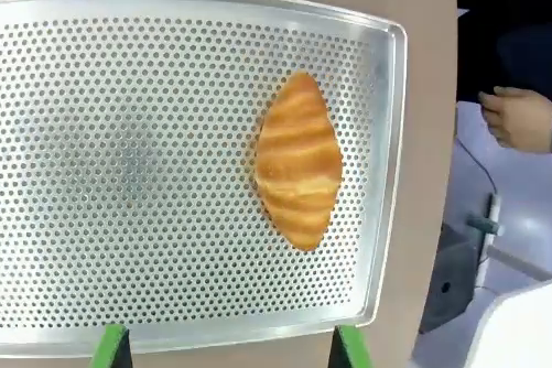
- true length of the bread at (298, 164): 14.5 centimetres.
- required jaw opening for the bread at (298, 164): 6.9 centimetres.
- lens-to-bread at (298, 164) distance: 29.3 centimetres.
